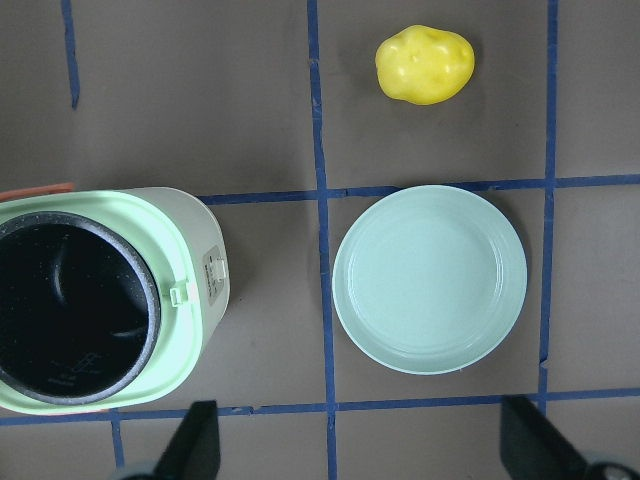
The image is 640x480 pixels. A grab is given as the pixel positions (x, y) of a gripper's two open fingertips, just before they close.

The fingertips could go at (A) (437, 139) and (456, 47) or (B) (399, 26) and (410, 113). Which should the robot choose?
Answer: B

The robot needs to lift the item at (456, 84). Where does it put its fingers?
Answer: [[413, 116], [430, 21]]

